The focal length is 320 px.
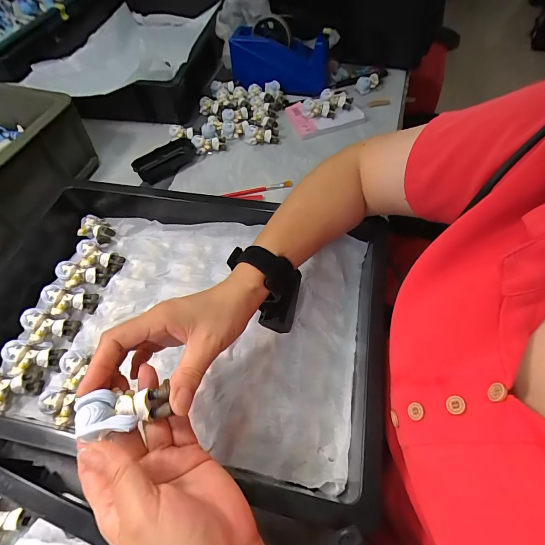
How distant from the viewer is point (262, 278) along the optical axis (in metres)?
0.298

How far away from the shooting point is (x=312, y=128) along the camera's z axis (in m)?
0.590

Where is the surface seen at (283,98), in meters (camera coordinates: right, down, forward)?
(0.020, -0.334, 0.616)

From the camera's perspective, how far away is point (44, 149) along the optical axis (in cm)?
48.7

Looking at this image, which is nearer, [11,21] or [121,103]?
[121,103]

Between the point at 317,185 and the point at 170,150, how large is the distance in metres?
0.368

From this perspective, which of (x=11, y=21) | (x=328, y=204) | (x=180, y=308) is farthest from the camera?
(x=11, y=21)

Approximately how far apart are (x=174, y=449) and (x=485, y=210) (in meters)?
0.262

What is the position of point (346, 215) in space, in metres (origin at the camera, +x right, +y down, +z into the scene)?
(0.078, -0.060, 0.338)

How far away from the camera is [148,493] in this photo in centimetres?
17.8

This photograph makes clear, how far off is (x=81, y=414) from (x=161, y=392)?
5.0 cm

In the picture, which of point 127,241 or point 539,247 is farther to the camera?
point 127,241

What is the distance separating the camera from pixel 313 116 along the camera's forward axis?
0.589 m

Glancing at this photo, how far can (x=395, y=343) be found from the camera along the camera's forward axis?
248mm

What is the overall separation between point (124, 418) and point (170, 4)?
29.67 inches

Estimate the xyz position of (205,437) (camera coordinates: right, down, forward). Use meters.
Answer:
(-0.068, 0.166, 0.323)

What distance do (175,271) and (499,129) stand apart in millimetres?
378

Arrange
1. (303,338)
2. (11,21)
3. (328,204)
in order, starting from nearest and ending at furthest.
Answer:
(328,204) → (303,338) → (11,21)

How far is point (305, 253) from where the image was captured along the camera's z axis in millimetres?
330

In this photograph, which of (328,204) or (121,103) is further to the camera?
(121,103)

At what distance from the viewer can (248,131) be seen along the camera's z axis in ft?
1.913

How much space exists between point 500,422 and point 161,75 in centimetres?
63.9

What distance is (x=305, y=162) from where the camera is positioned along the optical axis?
585 millimetres
